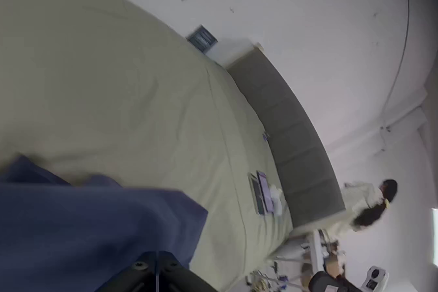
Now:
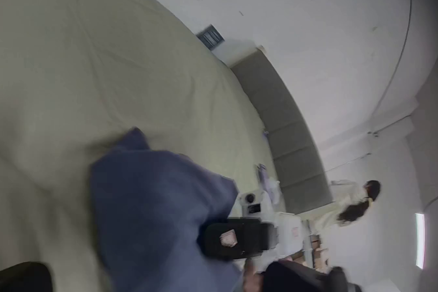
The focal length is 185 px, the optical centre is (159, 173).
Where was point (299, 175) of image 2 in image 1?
[306, 181]
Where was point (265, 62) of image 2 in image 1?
[263, 60]
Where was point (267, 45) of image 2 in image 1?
[263, 42]
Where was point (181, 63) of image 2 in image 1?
[137, 59]
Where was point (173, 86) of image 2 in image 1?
[107, 81]
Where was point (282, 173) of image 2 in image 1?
[286, 180]
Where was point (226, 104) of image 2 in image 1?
[210, 103]
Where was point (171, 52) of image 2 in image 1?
[125, 47]
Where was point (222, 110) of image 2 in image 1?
[200, 109]
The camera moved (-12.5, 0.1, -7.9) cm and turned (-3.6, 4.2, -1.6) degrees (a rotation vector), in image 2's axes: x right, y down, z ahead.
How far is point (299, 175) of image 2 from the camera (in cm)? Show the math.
In image 1: (306, 181)
Lens distortion: too large to triangulate
Depth by eye ≈ 81.8 cm
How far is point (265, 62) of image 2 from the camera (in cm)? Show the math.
In image 1: (263, 60)
Lens distortion: too large to triangulate
Depth by eye ≈ 100.2 cm
